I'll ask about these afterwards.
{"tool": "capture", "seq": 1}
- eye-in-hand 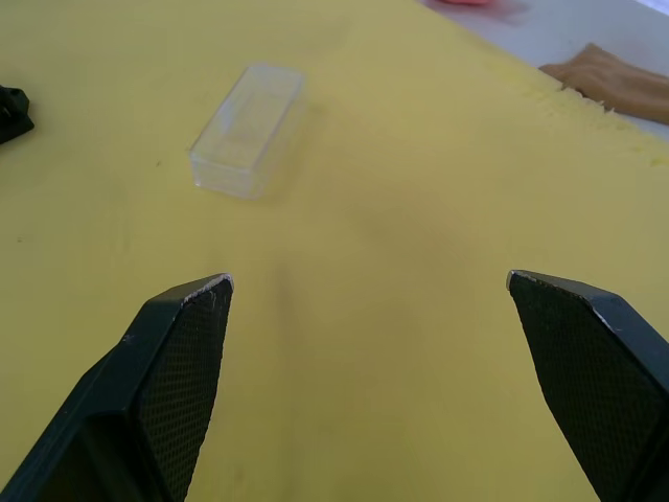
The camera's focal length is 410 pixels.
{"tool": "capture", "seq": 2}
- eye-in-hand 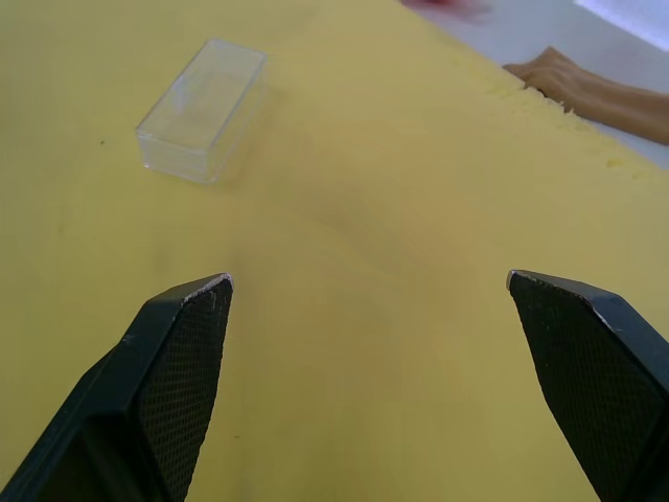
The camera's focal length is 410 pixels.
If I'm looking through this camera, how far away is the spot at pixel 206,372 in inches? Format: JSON {"answer_in": 3.3}
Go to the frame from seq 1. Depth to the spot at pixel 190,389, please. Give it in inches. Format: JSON {"answer_in": 2.9}
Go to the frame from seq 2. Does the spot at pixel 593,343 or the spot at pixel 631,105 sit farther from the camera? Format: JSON {"answer": "spot at pixel 631,105"}
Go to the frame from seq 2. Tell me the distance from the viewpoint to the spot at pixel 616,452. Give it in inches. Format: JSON {"answer_in": 2.6}
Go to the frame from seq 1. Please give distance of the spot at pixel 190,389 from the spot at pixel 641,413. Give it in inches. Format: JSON {"answer_in": 2.8}
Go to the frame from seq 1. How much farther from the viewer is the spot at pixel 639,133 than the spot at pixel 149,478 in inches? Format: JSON {"answer_in": 9.9}
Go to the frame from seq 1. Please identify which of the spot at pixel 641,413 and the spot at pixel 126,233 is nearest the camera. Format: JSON {"answer": "spot at pixel 641,413"}
